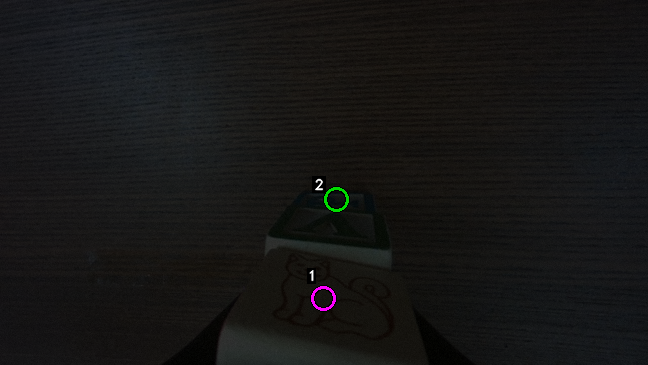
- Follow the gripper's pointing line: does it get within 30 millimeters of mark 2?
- Yes
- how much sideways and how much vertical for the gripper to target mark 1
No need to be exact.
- 1 millimeter to the right and 21 millimeters up.
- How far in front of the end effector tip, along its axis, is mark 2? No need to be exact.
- Roughly 37 millimeters.
